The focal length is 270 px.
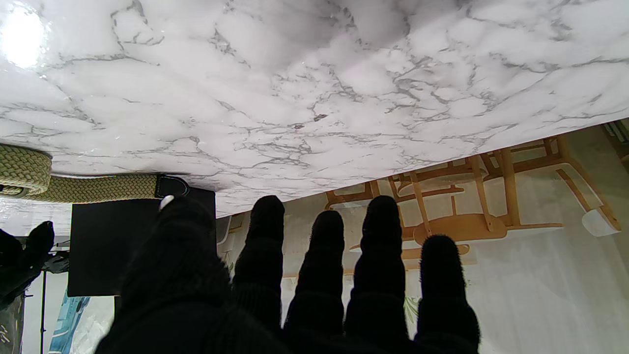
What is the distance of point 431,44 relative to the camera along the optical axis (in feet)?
0.536

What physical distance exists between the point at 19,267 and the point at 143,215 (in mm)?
130

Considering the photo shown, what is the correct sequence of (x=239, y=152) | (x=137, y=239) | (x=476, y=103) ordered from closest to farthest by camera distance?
1. (x=476, y=103)
2. (x=239, y=152)
3. (x=137, y=239)

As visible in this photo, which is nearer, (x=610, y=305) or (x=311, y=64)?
(x=311, y=64)

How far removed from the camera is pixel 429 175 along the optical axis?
2.050 feet

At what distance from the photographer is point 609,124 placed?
52.4 centimetres

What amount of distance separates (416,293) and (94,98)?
62.2 cm

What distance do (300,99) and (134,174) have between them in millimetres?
252

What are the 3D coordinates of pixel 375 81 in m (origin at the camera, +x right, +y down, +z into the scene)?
(0.049, -0.078, 0.197)

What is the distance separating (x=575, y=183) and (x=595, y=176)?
0.036 m

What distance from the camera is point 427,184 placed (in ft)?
2.054

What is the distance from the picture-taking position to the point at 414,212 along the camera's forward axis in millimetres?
629

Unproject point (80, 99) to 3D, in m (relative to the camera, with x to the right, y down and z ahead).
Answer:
(-0.154, -0.060, 0.180)

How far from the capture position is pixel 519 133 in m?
0.335

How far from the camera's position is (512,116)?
283mm

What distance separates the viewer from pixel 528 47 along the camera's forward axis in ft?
0.574

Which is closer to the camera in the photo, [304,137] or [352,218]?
[304,137]

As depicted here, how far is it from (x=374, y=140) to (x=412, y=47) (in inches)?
5.88

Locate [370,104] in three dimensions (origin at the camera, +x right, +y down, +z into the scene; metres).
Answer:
(0.052, -0.071, 0.227)

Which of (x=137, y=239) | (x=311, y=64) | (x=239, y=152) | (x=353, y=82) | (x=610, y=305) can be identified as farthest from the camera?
(x=610, y=305)

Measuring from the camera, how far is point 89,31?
12.9 centimetres

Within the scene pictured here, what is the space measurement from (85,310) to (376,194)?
2.524 meters

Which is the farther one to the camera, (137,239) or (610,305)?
(610,305)
